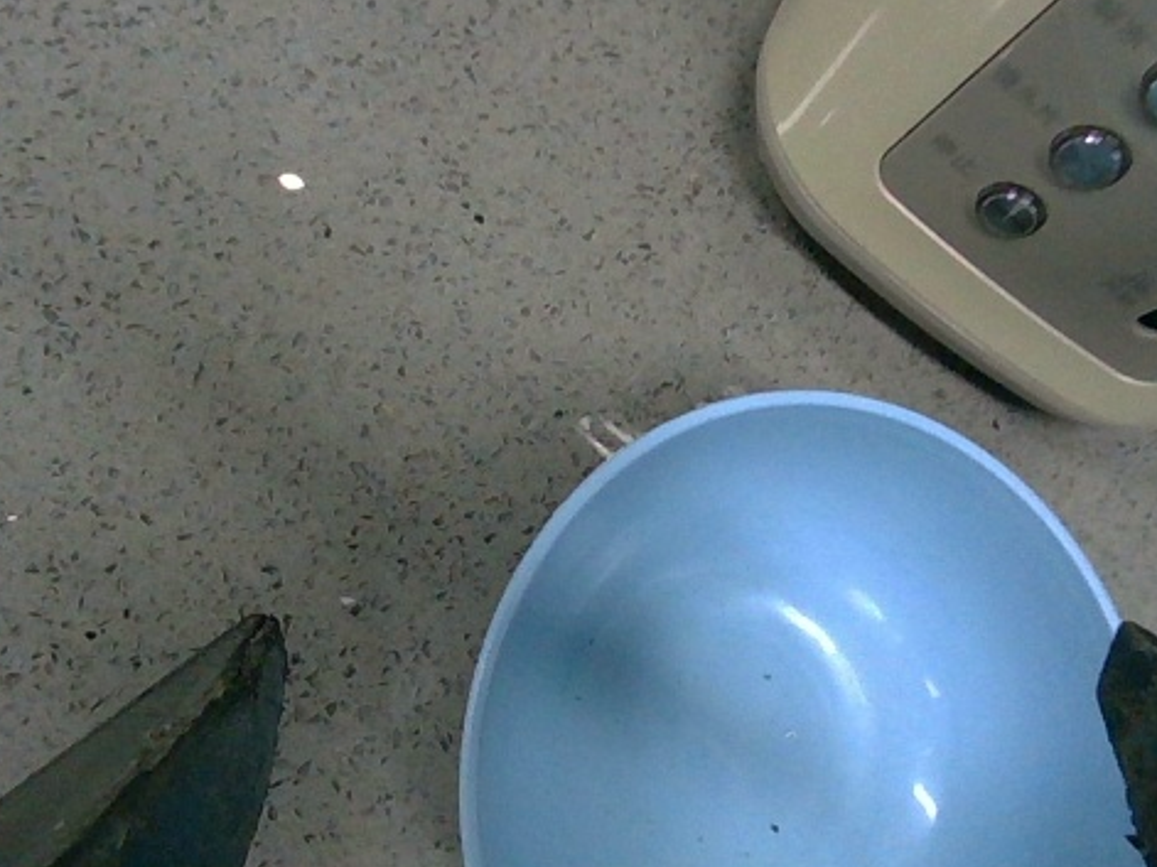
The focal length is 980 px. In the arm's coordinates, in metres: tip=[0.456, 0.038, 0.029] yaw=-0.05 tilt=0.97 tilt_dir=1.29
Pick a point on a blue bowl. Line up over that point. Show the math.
Blue bowl: pixel (792, 782)
Spot straight below the gripper: (461, 772)
Gap right in the image ~ 0.074 m
Gap up in the image ~ 0.002 m
Image right, in the arm's axes = (cos(yaw), sin(yaw)) = (cos(-0.05), sin(-0.05)) = (0.999, -0.050)
Image up, in the arm's axes = (-sin(yaw), cos(yaw)) = (0.050, 0.999)
Move = gap right * image right + gap up * image up = 0.074 * (0.999, -0.050) + 0.002 * (0.050, 0.999) = (0.074, -0.002) m
Goal = tip + move = (0.456, 0.038) + (0.074, -0.002) = (0.530, 0.036) m
Distance to move = sqrt(0.074**2 + (-0.002)**2) = 0.074 m
Lined up already (within 0.02 m)? 0.074 >= 0.02, so no
